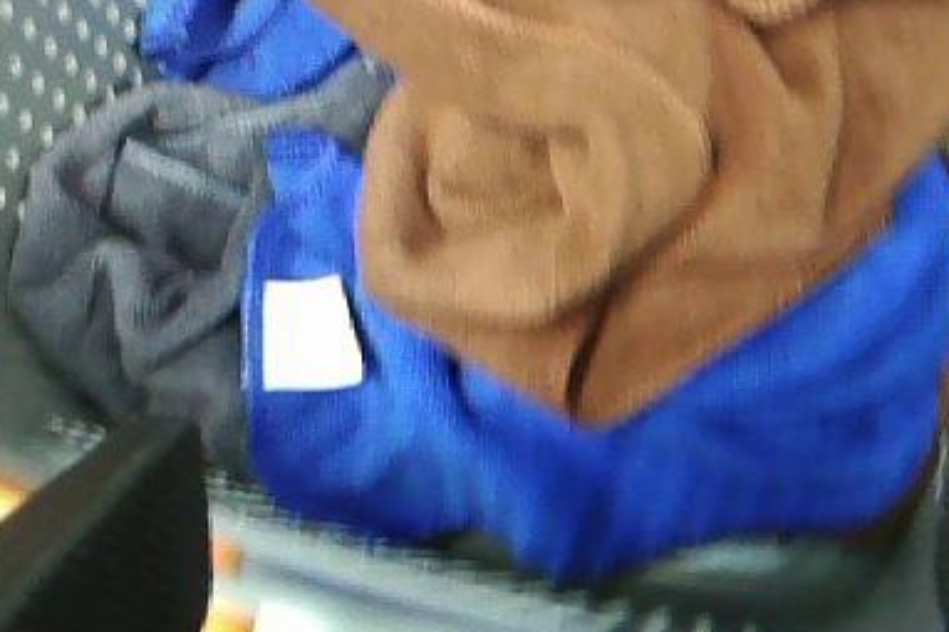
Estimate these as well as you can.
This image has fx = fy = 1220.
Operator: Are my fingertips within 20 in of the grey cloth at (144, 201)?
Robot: Yes
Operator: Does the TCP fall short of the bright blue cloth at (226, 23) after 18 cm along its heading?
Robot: Yes
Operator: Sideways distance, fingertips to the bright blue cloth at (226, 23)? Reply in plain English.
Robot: The horizontal offset in the image from the tool tip to the bright blue cloth at (226, 23) is 10 cm left.
